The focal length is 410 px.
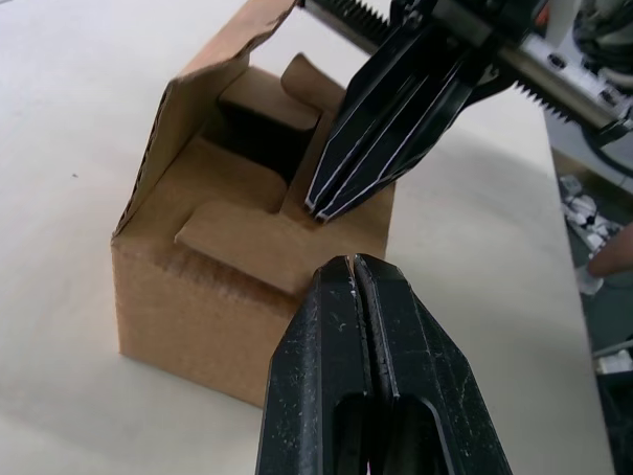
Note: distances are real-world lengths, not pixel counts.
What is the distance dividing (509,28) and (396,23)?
4.0 centimetres

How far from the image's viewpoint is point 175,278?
3.77 inches

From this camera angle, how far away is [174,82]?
3.39 inches

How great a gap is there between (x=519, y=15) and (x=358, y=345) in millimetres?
108

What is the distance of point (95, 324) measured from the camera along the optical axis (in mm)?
140

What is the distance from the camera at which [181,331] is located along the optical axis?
110 millimetres

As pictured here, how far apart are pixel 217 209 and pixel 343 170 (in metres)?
0.038

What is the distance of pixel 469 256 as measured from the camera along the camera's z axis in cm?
23.8

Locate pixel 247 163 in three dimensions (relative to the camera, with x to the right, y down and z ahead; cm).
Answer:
(-2.0, -2.1, 11.8)

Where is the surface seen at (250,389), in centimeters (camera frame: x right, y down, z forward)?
(-2.1, 4.8, 13.0)

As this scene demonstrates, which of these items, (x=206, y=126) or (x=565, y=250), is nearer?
(x=206, y=126)

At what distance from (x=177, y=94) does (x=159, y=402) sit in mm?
96

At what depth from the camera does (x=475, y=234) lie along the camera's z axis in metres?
0.254

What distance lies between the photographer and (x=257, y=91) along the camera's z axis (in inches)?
5.26

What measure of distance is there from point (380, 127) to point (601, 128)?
0.068 metres

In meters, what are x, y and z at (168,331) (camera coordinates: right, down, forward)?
(-0.040, 0.025, 0.112)

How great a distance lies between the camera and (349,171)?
119 millimetres

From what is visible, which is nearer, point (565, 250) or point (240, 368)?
point (240, 368)

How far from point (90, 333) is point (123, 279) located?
0.053 m

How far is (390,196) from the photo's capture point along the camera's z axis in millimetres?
130
